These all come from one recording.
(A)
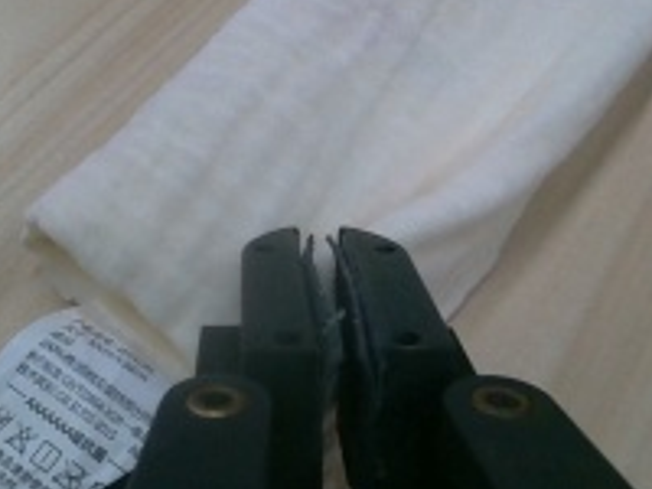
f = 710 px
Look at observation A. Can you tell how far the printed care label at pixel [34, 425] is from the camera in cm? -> 11 cm
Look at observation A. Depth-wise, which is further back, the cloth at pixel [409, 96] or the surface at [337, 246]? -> the cloth at pixel [409, 96]
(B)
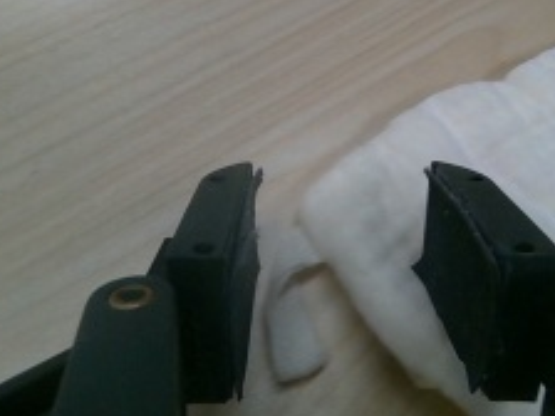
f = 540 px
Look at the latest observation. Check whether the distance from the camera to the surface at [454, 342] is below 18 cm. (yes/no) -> yes
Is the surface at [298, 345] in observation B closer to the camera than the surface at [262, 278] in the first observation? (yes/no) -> no
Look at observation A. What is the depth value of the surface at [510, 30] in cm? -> 16 cm
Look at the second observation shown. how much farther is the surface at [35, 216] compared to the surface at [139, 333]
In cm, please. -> 5 cm
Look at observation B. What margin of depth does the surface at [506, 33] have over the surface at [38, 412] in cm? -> 9 cm
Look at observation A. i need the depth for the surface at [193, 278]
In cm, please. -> 11 cm
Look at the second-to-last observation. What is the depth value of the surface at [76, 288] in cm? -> 11 cm
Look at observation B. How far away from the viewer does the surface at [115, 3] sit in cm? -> 14 cm
